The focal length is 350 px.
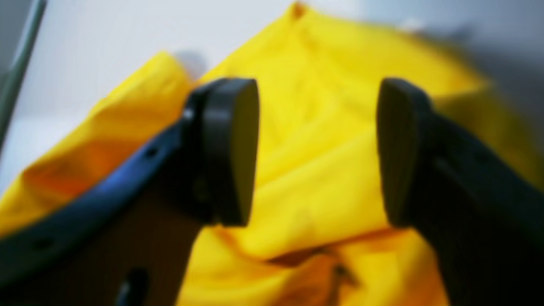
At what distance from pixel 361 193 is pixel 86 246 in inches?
5.91

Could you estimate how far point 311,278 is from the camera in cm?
20.1

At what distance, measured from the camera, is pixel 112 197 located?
71 mm

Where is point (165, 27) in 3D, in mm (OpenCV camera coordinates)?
(-119, -142, 405)

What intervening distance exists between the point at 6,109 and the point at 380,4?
2.415 feet

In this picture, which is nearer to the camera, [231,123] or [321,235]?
[231,123]

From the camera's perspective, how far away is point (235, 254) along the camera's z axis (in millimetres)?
227

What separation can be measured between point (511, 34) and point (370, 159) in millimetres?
99

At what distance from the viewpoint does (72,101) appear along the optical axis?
20.60 inches

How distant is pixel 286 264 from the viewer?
21.1 cm

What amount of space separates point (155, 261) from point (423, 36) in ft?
0.62

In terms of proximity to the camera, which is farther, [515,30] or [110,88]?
[110,88]

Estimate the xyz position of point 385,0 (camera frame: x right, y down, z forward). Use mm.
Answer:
(76, -102, 223)

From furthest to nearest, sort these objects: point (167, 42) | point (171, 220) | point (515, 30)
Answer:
point (167, 42) > point (515, 30) > point (171, 220)

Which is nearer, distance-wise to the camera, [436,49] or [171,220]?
[171,220]

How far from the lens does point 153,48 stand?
410mm

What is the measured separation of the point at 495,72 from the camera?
0.17 metres

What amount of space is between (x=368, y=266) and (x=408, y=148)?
12.1 cm

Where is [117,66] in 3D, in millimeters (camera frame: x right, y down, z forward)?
(-191, -109, 459)

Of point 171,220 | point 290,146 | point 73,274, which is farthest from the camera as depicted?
point 290,146

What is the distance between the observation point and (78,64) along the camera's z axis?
0.55 metres

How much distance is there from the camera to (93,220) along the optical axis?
0.07 metres

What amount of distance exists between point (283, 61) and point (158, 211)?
206mm
